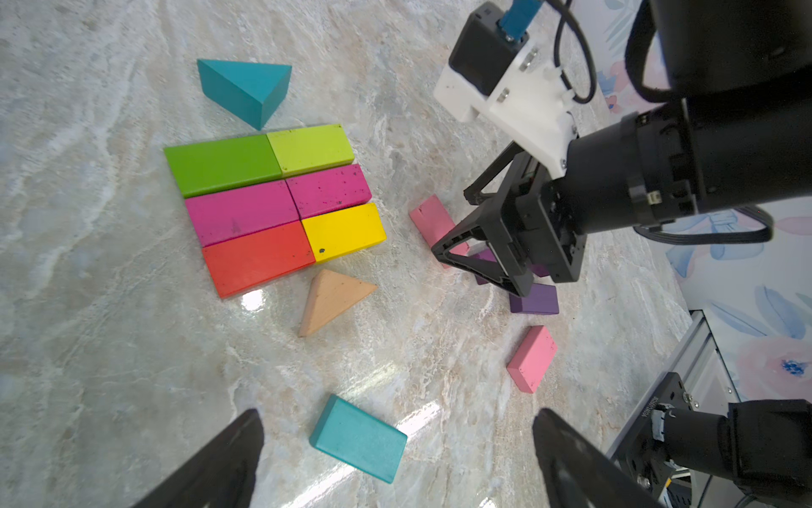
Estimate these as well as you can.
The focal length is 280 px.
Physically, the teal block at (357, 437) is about six centimetres in length.
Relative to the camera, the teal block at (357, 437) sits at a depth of nineteen centimetres.
